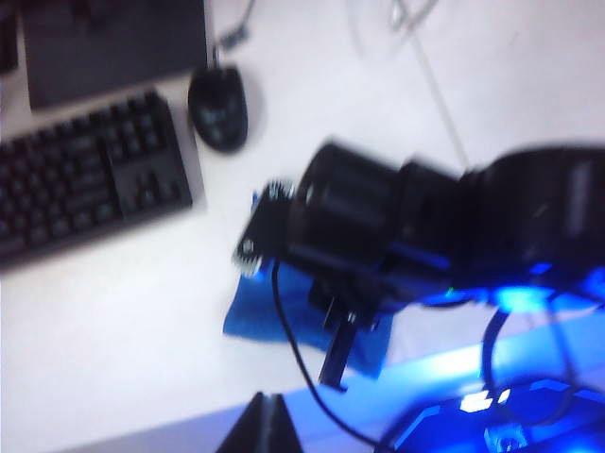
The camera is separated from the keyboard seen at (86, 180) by 444 mm.
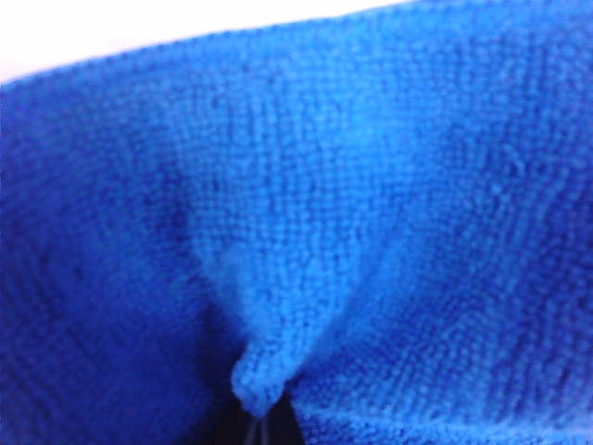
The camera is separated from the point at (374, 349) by 96 mm.
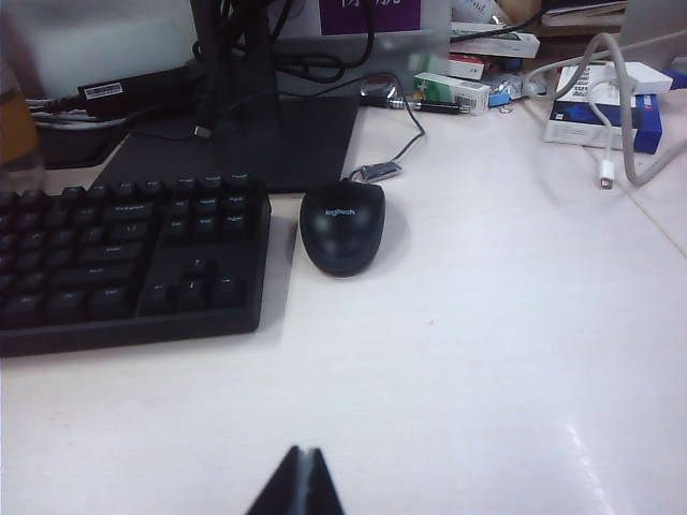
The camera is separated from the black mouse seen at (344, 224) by 325 mm.
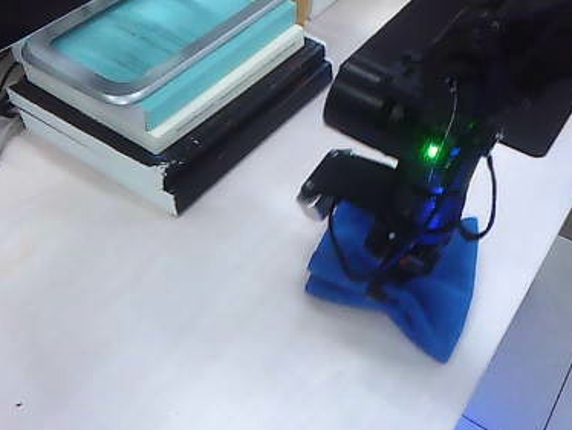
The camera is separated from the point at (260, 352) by 588 mm.
